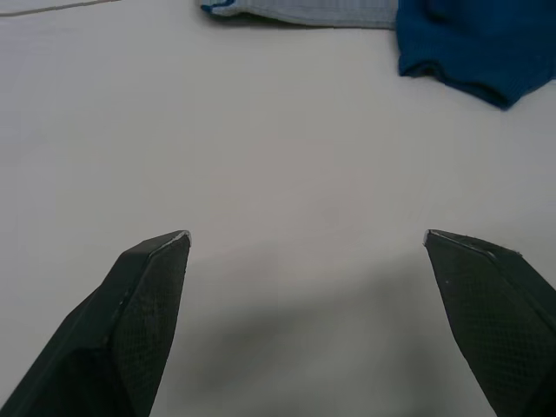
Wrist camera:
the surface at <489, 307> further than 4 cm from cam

Yes

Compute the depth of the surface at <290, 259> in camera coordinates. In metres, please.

That's 0.127 m.

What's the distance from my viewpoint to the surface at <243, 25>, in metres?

Around 0.235 m.

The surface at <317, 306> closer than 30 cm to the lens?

Yes

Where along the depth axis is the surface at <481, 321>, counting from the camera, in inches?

Approximately 2.9 in.

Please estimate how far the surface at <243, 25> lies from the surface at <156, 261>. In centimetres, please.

They're about 21.0 cm apart.

